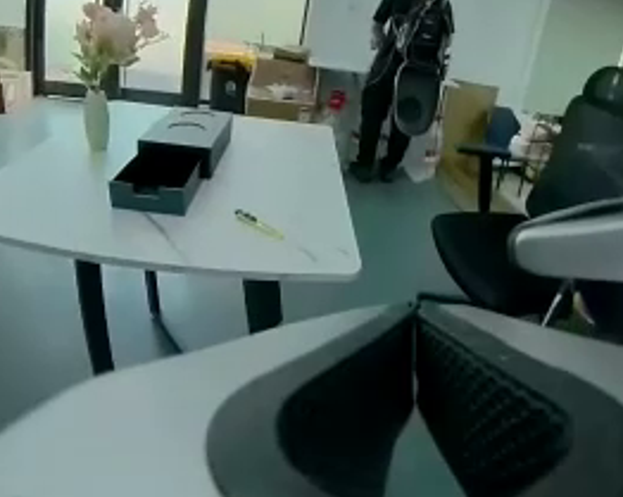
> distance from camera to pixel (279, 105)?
239.8cm
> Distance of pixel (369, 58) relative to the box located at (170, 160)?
274.5cm
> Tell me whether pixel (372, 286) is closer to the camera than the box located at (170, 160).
no
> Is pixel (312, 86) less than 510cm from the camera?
yes
